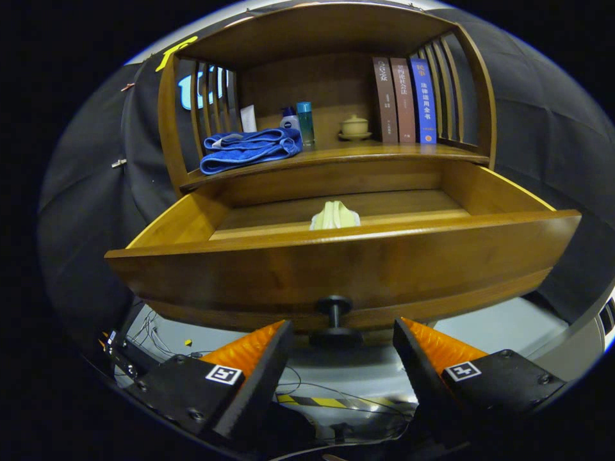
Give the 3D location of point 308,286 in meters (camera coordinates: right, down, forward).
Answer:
(0.000, 0.043, 0.136)

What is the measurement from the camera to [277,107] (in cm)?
52.2

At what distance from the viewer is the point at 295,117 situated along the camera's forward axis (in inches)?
19.14

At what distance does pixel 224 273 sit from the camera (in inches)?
5.47

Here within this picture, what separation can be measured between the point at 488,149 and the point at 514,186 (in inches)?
3.86

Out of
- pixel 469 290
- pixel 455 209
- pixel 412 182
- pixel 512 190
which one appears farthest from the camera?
pixel 412 182

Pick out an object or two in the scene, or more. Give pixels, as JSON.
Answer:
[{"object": "drawer", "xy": [339, 269]}, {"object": "knob", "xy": [334, 321]}]

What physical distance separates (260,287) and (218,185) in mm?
345

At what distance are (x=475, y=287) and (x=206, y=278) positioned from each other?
21.7cm

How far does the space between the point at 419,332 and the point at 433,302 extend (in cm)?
4.4

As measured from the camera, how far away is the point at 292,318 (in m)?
0.154

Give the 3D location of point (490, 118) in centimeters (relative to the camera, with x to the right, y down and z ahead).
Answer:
(26.6, -21.1, 18.0)

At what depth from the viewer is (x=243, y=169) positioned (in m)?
0.311

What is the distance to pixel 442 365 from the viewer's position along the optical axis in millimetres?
62

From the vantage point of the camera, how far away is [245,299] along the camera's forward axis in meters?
0.152

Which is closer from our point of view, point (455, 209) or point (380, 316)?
point (380, 316)

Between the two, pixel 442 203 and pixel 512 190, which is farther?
pixel 442 203

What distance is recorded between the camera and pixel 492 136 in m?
0.194
